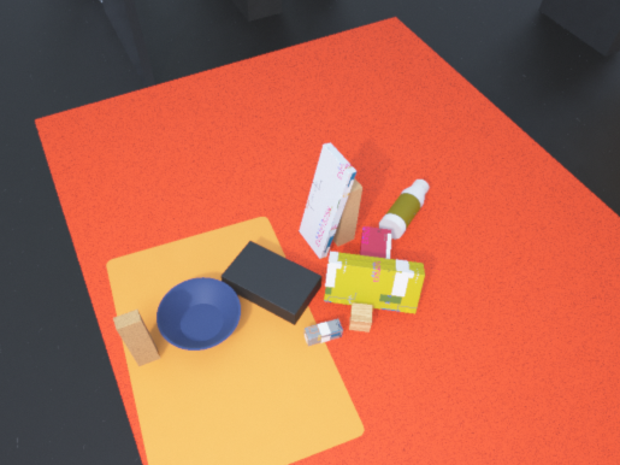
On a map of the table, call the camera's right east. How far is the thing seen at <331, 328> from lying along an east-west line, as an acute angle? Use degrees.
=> 18 degrees.
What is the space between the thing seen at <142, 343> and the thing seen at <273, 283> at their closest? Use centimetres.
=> 14.8 centimeters.
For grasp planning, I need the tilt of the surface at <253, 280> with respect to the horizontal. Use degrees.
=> 0 degrees.
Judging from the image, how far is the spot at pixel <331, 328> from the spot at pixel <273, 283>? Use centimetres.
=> 11.9 centimeters.
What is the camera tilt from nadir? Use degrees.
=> 39 degrees.
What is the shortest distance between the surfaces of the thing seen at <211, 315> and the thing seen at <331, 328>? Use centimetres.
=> 10.1 centimeters.
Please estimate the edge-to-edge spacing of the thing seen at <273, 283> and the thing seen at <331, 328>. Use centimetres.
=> 2.2 centimeters.
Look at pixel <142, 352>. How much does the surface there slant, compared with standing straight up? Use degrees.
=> 0 degrees.
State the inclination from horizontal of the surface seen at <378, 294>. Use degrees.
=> 66 degrees.
